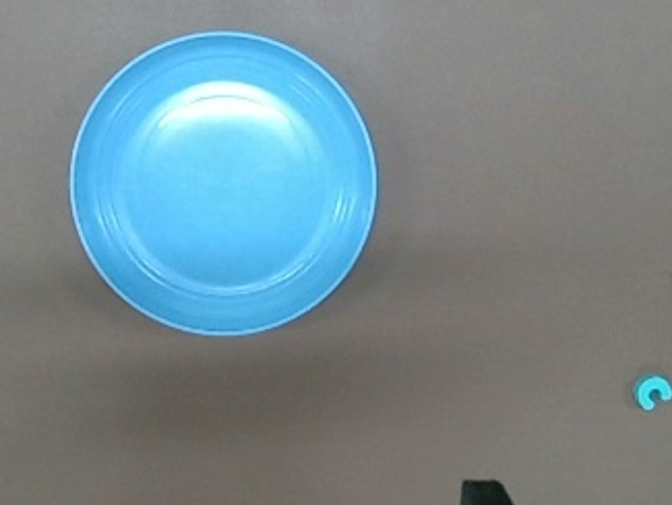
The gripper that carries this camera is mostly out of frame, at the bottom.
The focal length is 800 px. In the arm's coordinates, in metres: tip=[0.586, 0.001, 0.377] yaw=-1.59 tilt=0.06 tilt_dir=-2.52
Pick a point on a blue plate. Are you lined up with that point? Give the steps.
Blue plate: at (222, 183)
Spot straight below the gripper: (244, 213)
Gap right in the picture ≈ -0.014 m
Gap up in the picture ≈ 0.021 m
Picture right, in the arm's axes = (cos(yaw), sin(yaw)) = (cos(-1.59), sin(-1.59)) = (-0.019, -1.000)
Picture up, in the arm's axes = (-sin(yaw), cos(yaw)) = (1.000, -0.019)
Move = gap right * picture right + gap up * picture up = -0.014 * (-0.019, -1.000) + 0.021 * (1.000, -0.019) = (0.021, 0.014) m
Goal = tip + move = (0.586, 0.001) + (0.021, 0.014) = (0.607, 0.015) m
Distance to move = sqrt(0.021^2 + 0.014^2) = 0.025 m
Lined up (within 0.02 m)? 0.025 >= 0.02, so no
